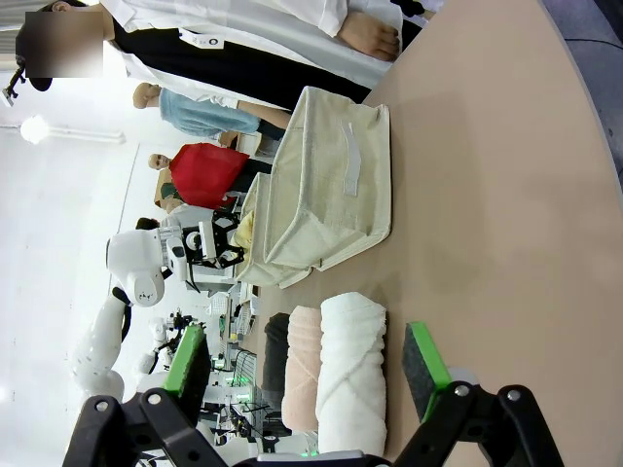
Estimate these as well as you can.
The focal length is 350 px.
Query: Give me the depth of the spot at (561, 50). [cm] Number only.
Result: 21.8
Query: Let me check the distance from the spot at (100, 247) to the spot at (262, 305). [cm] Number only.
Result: 385.9
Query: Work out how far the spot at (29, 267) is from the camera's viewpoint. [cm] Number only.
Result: 357.5
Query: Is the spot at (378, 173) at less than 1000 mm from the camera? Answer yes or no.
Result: yes
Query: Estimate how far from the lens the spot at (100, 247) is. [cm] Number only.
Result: 407.1
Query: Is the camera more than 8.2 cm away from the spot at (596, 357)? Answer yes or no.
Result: yes
